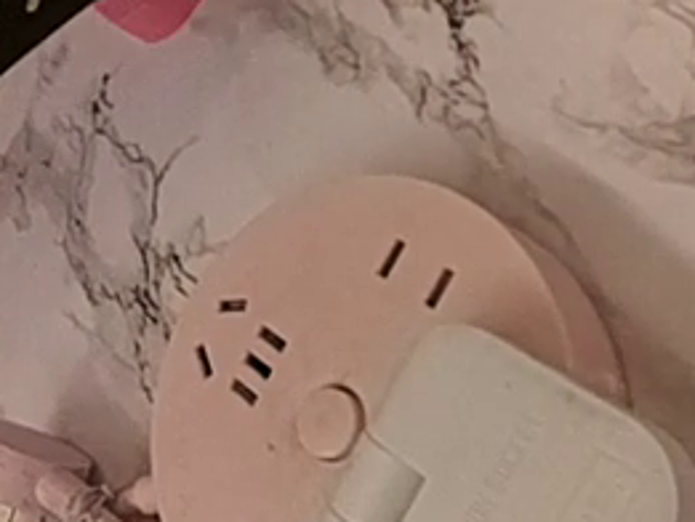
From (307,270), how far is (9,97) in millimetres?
198

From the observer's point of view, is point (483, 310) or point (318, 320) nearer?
point (483, 310)

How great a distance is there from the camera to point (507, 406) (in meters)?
0.138

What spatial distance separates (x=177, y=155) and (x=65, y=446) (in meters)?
0.089

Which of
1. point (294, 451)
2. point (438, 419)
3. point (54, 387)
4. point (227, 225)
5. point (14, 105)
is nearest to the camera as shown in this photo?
point (438, 419)

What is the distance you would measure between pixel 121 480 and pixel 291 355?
3.55 inches

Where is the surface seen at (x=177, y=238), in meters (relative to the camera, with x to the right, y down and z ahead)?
(-0.048, -0.007, 0.256)

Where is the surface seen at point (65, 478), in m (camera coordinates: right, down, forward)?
(-0.075, 0.054, 0.228)

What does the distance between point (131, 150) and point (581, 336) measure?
6.59 inches

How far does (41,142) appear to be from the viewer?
30.9 cm

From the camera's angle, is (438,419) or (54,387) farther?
(54,387)

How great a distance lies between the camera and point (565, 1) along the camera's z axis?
204 mm

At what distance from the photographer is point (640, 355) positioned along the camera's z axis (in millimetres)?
173

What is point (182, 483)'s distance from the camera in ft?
0.636

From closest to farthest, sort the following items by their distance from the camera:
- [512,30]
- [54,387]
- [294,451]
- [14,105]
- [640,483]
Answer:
[640,483], [294,451], [512,30], [54,387], [14,105]

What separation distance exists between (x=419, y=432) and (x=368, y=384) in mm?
28

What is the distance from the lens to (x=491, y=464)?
0.137m

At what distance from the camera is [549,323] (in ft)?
0.508

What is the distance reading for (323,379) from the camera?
17.9 centimetres

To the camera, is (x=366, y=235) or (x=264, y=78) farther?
(x=264, y=78)

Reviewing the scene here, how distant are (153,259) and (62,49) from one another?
0.106 metres

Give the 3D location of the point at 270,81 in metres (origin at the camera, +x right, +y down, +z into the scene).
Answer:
(-0.022, -0.049, 0.251)

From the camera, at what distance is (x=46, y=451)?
0.795 feet
